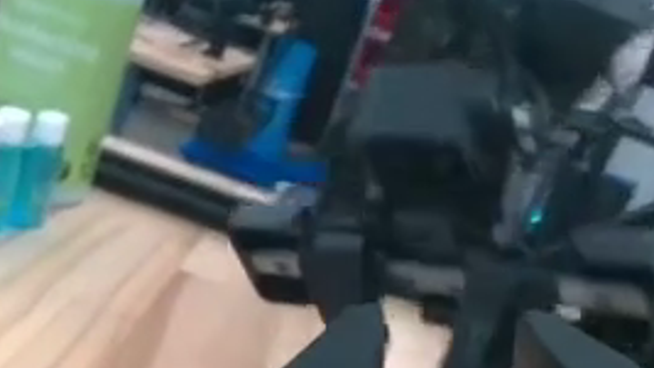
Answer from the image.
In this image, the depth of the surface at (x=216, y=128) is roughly 244.5 cm.
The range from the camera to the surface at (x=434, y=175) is 28.8 cm.
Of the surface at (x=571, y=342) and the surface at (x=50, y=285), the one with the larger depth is the surface at (x=50, y=285).
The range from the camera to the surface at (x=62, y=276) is 56.8 cm.
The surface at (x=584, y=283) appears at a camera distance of 28.2 cm.
